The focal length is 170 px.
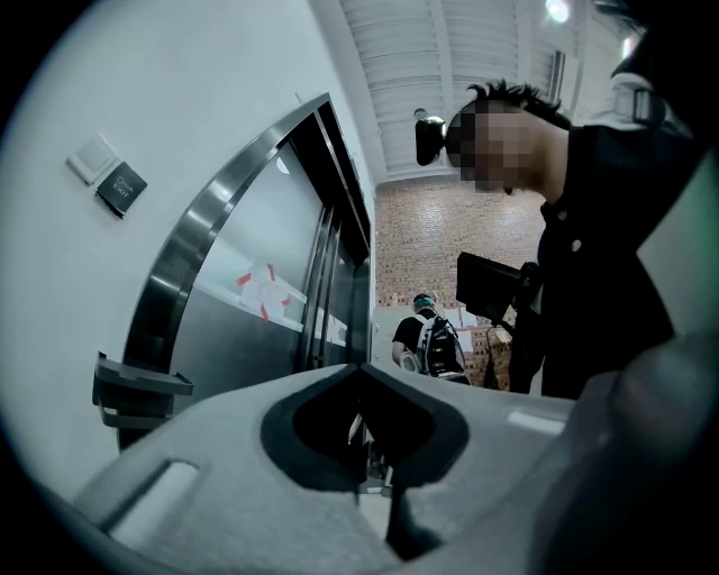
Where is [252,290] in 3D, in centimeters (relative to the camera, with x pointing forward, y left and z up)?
(72.3, 51.6, -2.8)

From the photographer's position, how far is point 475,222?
10.234ft

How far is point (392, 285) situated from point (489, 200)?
11.155 ft

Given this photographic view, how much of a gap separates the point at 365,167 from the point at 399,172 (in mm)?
1273

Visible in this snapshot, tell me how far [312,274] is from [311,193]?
29.09 inches

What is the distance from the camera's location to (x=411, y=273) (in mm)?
2915

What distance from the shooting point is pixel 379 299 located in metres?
2.834

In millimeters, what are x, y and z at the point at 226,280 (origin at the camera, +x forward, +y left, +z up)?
(589, 553, 17)

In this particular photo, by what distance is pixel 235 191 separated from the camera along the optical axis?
405 mm

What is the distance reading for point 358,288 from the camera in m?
2.343

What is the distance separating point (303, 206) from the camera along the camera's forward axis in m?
1.231

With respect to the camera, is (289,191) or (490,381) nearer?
(289,191)

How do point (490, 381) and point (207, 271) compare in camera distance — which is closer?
point (207, 271)

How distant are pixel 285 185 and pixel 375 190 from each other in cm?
405.8

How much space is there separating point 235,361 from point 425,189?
4971 mm

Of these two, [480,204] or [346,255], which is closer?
[346,255]

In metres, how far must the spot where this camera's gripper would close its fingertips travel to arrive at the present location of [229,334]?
0.731

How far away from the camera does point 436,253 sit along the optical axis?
2991 mm

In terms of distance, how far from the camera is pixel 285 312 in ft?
3.113

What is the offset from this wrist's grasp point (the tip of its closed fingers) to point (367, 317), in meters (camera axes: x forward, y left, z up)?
(2.013, -0.079, -0.366)

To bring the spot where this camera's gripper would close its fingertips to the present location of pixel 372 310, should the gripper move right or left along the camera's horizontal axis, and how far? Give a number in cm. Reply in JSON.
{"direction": "right", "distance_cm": 14.6}

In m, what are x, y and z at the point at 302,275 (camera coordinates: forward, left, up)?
(1.168, 0.415, 0.062)

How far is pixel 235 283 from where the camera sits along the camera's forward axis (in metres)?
0.631

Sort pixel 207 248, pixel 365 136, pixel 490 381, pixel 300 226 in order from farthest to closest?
pixel 365 136
pixel 490 381
pixel 300 226
pixel 207 248

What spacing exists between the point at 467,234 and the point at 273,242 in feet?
11.519

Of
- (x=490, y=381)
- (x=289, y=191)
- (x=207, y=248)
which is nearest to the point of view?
(x=207, y=248)

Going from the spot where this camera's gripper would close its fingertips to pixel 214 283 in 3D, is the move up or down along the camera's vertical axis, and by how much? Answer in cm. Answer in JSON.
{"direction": "up", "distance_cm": 5.7}
